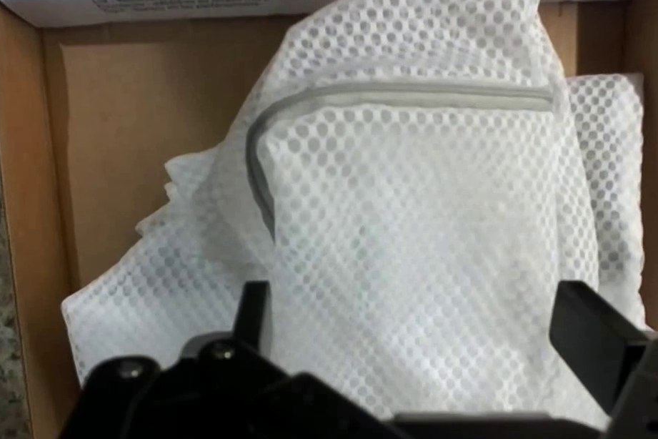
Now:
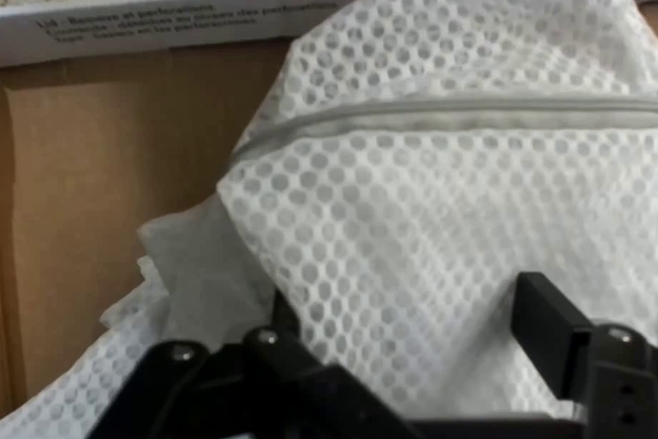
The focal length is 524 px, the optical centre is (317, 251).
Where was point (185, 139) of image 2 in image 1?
[201, 92]
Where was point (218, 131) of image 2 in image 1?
[227, 87]
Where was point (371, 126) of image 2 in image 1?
[336, 102]
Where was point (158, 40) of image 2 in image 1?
[182, 12]
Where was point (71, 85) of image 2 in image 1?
[112, 44]
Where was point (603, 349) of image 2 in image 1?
on the gripper
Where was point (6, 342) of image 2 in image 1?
[64, 242]
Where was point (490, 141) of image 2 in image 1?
[419, 116]
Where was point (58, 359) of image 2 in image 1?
[103, 257]
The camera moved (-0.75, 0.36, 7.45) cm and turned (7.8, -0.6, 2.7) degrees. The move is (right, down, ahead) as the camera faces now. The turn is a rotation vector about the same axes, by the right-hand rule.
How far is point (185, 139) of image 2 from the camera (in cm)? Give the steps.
Match in image 1: (201, 92)
Lens distortion: small
Corrected for the turn = (201, 92) rotated by (-7.8, 0.6, -2.7) degrees = (205, 173)
Shift in y = 173 - 139 = 34 px
Pixels from centre = 173 - 251 = -78 px
Depth = (focal length * move down - pixels from centre * move ahead) / shift = (524 * 0.36 - (-78) * 7.45) / 34 = (188.64 - (-581.1)) / 34 = 769.74 / 34 = 22.6 cm
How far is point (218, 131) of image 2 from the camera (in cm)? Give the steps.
Match in image 1: (227, 87)
Lens distortion: small
Corrected for the turn = (227, 87) rotated by (-7.8, 0.6, -2.7) degrees = (230, 167)
Shift in y = 167 - 131 = 36 px
Pixels from centre = 167 - 251 = -84 px
Depth = (focal length * move down - pixels from centre * move ahead) / shift = (524 * 0.36 - (-84) * 7.45) / 36 = (188.64 - (-625.8)) / 36 = 814.44 / 36 = 22.6 cm
